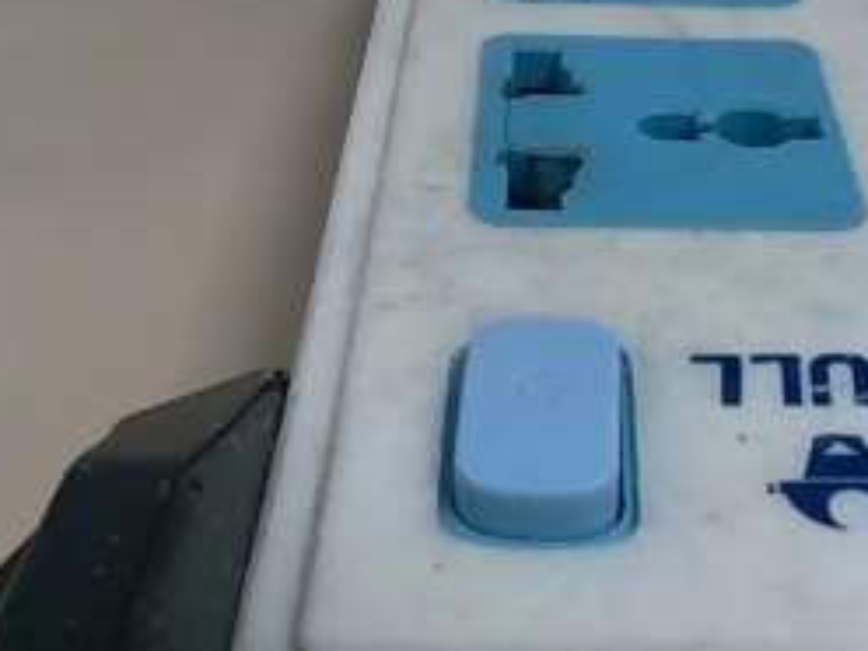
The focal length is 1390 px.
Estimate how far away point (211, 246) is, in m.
0.161
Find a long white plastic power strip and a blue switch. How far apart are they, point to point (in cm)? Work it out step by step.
Long white plastic power strip: at (691, 565), depth ~ 8.5 cm
Blue switch: at (544, 432), depth ~ 8.9 cm
Offset across the image ~ 1.2 cm
Depth offset = 8.9 - 8.5 = 0.4 cm
Total distance = sqrt(offset across the image**2 + depth offset**2) = sqrt(1.2**2 + 0.4**2) = 1.3 cm
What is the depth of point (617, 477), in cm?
8.8
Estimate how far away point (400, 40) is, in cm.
14.2
